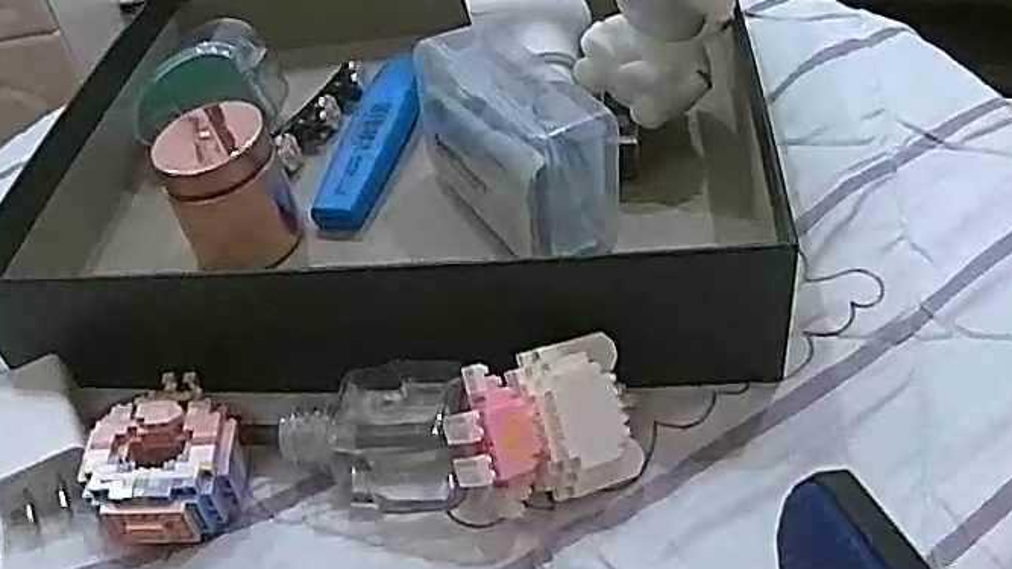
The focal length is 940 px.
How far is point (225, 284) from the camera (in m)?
0.278
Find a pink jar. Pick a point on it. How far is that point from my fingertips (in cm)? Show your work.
Where the fingertips would meet: pixel (389, 472), depth ~ 12.9 cm
Pink jar: pixel (217, 164), depth ~ 32.6 cm
Ahead = object depth - fingertip depth = 32.6 - 12.9 = 19.7 cm
Right of the fingertips ~ -5.9 cm
Down from the fingertips ~ -5.4 cm
Straight-line distance = sqrt(ahead**2 + right**2 + down**2) = sqrt(19.7**2 + (-5.9)**2 + (-5.4)**2) = 21.3 cm
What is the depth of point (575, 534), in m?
0.242
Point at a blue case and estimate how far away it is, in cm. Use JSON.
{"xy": [369, 143], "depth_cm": 38.0}
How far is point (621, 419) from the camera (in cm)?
24.6
